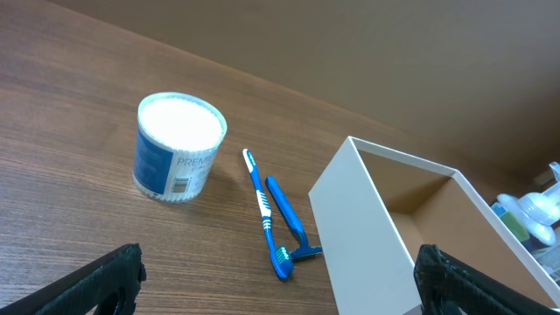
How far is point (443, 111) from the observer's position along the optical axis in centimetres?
68.9

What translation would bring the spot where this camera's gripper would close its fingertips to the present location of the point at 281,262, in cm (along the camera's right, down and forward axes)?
(0.1, 6.7, 17.7)

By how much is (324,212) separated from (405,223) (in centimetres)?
16.2

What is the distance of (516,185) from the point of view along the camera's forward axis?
0.781 meters

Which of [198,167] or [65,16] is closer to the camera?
[198,167]

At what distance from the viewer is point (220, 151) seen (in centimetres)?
37.3

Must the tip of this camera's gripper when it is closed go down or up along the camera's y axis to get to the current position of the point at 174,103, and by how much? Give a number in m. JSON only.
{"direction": "up", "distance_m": 0.086}

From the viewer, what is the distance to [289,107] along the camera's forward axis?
1.817 feet

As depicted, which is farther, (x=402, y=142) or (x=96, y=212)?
(x=402, y=142)

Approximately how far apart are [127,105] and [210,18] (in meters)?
0.251

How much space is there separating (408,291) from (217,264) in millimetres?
158

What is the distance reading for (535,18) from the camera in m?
0.561

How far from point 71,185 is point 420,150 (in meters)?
0.669

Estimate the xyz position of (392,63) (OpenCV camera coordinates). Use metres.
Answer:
(0.236, -0.201, 0.598)

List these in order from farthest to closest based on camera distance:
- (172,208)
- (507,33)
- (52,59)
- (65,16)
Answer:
(507,33)
(65,16)
(52,59)
(172,208)

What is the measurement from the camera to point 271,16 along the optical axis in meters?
0.522

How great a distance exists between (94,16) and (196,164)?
17.06 inches

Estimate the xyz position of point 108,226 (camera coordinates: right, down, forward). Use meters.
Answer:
(-0.147, 0.058, 0.240)

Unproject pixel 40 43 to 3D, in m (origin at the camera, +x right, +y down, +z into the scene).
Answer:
(-0.329, -0.157, 0.384)

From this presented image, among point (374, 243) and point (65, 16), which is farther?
point (65, 16)

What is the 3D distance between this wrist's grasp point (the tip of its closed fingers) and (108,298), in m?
0.051

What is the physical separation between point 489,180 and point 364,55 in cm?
46.8

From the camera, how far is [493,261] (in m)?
0.318

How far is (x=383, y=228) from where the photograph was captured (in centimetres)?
24.4

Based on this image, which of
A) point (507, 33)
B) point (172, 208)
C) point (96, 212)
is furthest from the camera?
point (507, 33)

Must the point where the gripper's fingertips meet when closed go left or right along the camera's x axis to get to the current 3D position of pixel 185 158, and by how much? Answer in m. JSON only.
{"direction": "left", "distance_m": 0.082}

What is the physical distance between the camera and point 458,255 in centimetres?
35.7
